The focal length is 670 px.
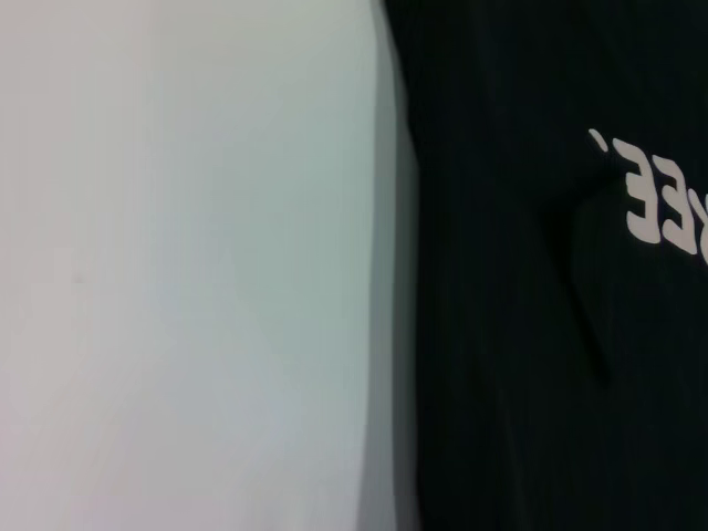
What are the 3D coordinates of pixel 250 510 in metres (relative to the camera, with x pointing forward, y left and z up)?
(0.162, 0.023, -0.058)

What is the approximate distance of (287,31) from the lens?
8.47 inches

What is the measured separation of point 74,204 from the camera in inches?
6.09

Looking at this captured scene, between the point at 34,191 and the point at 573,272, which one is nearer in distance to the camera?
the point at 34,191

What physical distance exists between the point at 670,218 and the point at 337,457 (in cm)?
25.6

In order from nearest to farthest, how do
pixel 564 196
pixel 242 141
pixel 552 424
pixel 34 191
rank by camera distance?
pixel 34 191 < pixel 242 141 < pixel 552 424 < pixel 564 196

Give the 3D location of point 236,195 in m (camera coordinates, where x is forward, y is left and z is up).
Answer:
(0.185, 0.030, 0.020)

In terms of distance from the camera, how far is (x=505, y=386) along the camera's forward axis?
0.220m

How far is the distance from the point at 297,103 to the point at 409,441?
109 mm

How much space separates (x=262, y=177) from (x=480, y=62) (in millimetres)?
125

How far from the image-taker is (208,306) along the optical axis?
17.0 cm

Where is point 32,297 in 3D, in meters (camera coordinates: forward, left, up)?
(0.143, 0.066, -0.006)

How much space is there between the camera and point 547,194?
0.279m

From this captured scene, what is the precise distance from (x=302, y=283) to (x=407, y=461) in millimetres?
61

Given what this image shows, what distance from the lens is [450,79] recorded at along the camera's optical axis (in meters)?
0.253

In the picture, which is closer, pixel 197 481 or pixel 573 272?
pixel 197 481

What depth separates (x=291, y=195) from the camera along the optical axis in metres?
0.198

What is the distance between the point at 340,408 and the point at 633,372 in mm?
155

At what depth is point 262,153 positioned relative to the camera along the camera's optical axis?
19.5cm

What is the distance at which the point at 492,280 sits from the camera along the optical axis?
9.24 inches

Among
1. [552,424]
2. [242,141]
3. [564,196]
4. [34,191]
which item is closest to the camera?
[34,191]

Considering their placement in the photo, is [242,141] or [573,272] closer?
[242,141]

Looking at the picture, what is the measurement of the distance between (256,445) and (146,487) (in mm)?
29
